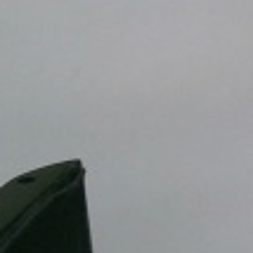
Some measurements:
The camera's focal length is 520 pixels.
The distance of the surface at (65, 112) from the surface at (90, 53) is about 2.2 inches.
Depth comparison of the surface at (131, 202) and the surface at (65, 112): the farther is the surface at (65, 112).
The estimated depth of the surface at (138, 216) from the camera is 9.0 inches.
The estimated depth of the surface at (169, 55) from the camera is 12.7 inches.
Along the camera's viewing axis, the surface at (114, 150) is 10.2 inches out.
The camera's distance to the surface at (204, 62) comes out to 12.5 inches.
